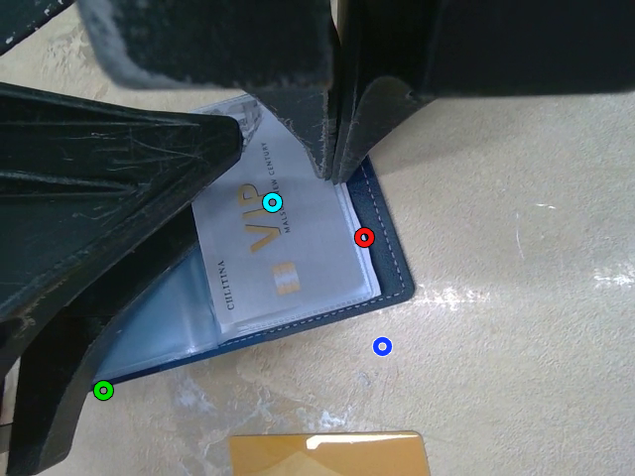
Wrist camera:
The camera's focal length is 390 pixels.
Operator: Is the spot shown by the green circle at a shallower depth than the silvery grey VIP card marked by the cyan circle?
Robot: nope
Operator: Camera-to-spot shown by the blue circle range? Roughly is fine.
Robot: approximately 0.14m
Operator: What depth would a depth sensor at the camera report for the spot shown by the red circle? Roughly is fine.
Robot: approximately 0.14m
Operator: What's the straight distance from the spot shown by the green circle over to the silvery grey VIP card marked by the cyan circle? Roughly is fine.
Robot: approximately 0.15m
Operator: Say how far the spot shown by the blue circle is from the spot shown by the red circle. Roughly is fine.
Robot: approximately 0.04m
